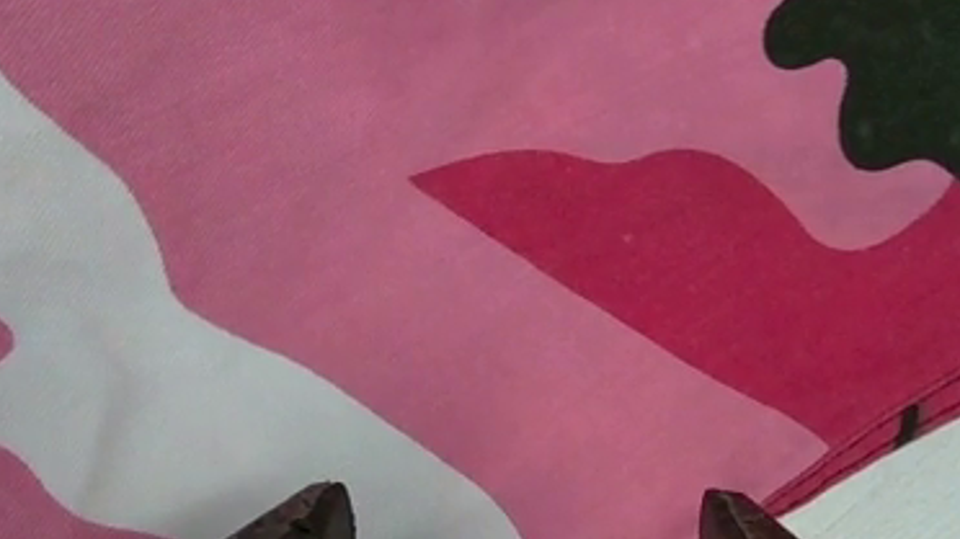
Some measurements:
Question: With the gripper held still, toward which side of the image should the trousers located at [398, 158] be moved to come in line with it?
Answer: right

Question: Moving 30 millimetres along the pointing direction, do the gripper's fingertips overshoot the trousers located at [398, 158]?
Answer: No.

